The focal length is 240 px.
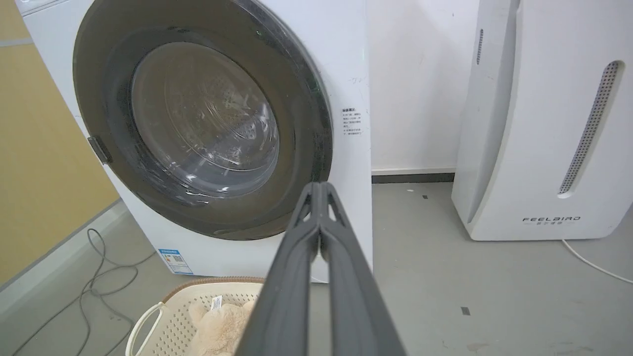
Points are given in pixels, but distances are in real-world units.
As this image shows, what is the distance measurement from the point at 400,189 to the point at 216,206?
74.0cm

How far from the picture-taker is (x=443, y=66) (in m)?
0.78

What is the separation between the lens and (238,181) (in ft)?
1.81

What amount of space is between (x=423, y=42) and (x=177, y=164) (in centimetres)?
78.2

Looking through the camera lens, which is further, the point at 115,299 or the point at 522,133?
the point at 115,299

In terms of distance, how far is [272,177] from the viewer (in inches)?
18.41

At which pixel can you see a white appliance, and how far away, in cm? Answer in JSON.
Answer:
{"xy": [533, 149], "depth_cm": 52.6}

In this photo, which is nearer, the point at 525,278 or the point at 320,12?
the point at 320,12

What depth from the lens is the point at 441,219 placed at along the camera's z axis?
830 millimetres

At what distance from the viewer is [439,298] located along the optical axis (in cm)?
60.1

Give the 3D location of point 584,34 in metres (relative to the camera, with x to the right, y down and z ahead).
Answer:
(0.482, -0.253, 0.404)

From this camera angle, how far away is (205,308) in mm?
540

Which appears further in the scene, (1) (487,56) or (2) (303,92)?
(1) (487,56)

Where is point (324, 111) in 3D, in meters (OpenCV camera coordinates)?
(0.012, -0.093, 0.357)

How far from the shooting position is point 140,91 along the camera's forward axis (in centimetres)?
46.0

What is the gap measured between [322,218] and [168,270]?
926 millimetres

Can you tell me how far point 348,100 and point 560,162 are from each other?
53.1cm

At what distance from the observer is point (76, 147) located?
953 mm
